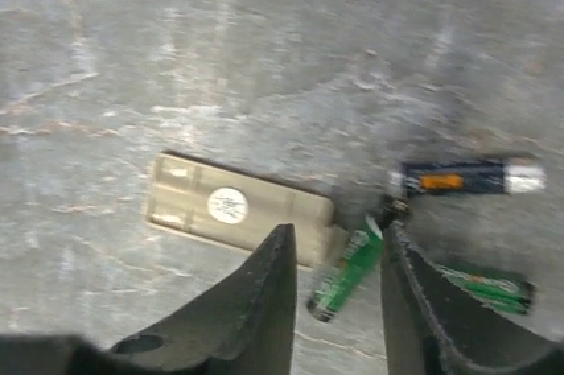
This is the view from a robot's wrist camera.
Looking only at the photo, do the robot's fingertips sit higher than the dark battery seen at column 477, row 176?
No.
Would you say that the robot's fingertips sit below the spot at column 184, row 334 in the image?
No.
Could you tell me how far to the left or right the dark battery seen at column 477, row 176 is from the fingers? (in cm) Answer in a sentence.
I need to move sideways to line up with the dark battery seen at column 477, row 176, and the move is 3.8 cm right.
